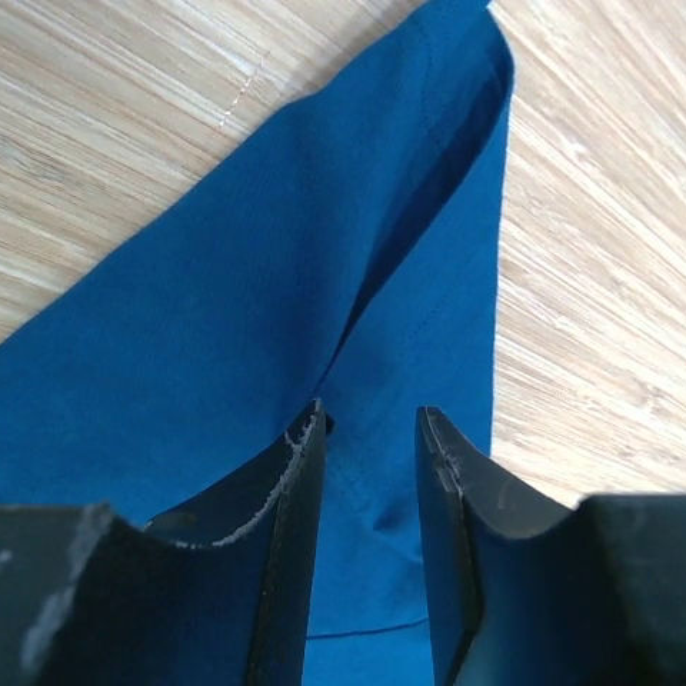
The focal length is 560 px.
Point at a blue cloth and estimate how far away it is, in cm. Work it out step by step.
Pixel: (322, 267)
Opposite edges: (30, 320), (492, 348)
Size in pixels = √((492 − 30)² + (348 − 320)²) = 463 px
Physical size ≈ 13.3 cm
Distance from the camera = focal length × physical size / size in pixels = 560 × 13.3 / 463 = 16.1 cm
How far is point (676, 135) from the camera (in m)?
0.21
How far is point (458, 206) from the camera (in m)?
0.17
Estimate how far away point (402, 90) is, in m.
0.15
